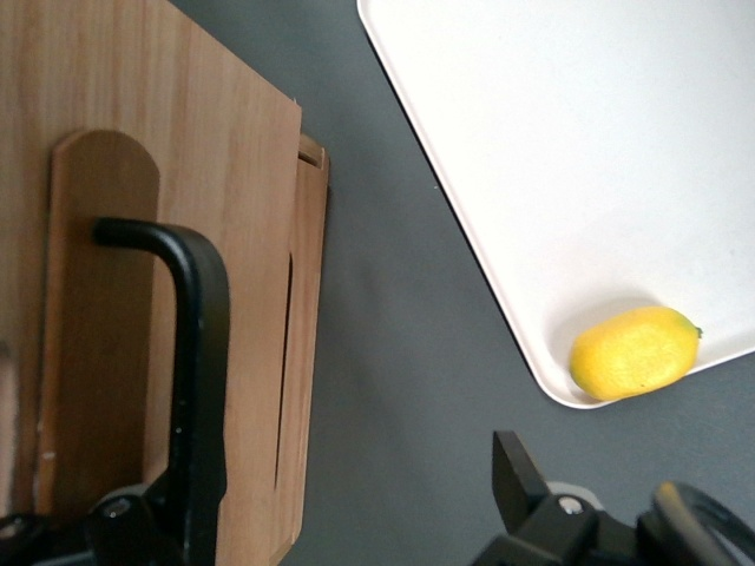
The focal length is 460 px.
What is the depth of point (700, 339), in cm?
31.5
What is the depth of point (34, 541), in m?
0.090
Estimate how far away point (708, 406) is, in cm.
31.9
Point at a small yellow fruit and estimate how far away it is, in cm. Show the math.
Pixel: (641, 350)
Endpoints: (571, 374), (699, 331)
Size in the image = √((699 - 571)² + (374 - 331)²) = 135 px
True size ≈ 8.4 cm
Depth = focal length · true size / size in the image = 460 · 8.4 / 135 = 28.6 cm
